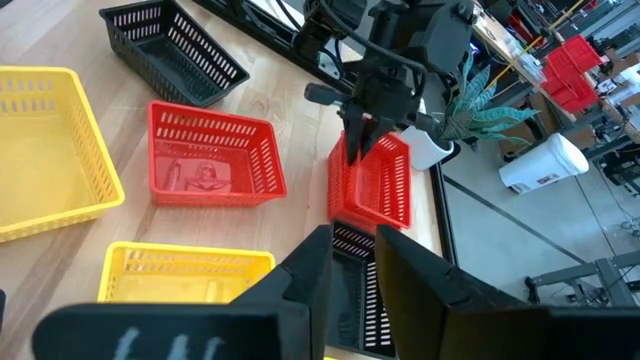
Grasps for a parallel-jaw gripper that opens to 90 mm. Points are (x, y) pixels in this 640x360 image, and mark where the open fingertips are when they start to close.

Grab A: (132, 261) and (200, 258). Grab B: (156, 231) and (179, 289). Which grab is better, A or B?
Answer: B

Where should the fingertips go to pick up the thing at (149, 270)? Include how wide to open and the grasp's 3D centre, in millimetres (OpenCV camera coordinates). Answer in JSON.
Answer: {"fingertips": [[168, 231], [178, 291]], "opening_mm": 60, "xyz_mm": [-140, 75, 310]}

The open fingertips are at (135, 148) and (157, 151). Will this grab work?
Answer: Yes

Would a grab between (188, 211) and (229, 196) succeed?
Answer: No

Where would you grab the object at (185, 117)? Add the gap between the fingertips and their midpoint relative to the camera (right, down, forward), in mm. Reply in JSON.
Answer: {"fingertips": [[207, 183], [212, 225]], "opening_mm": 52, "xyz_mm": [-122, 24, 362]}

